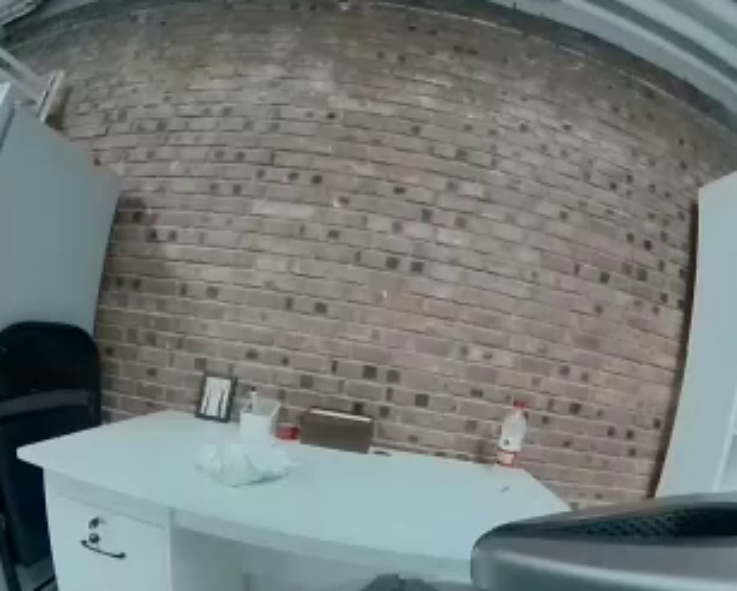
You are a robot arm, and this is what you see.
point (596,351) distance from viewpoint: 110.7 centimeters
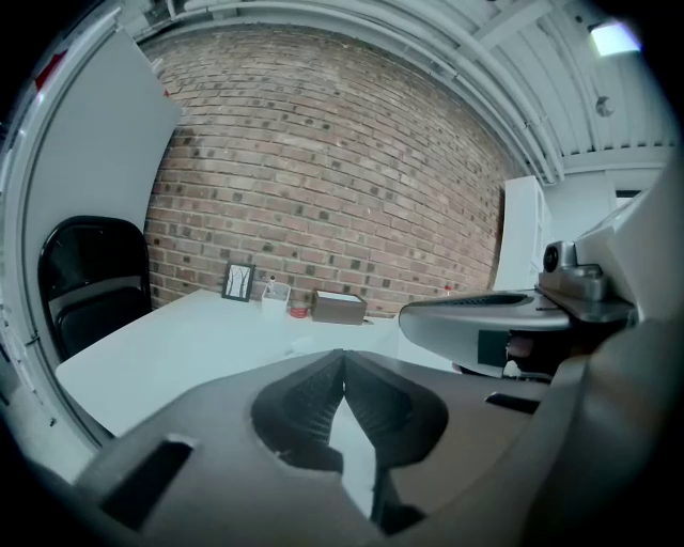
point (452,258) distance from viewpoint: 86.7 centimeters
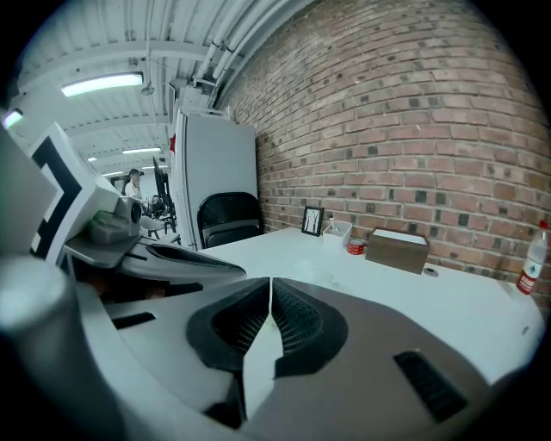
point (344,119) distance from viewpoint: 46.4 centimeters
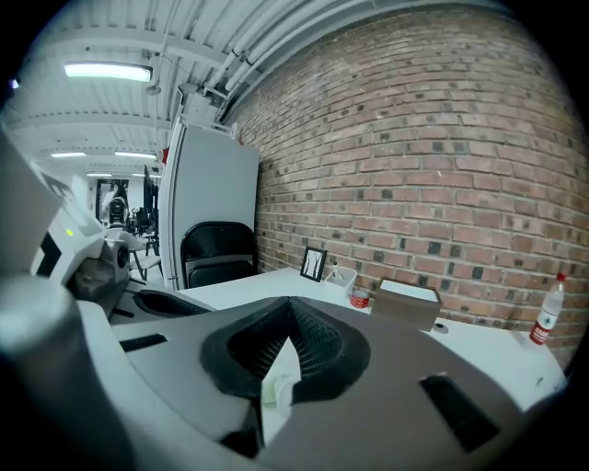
point (200,290) distance from viewpoint: 44.5 centimeters
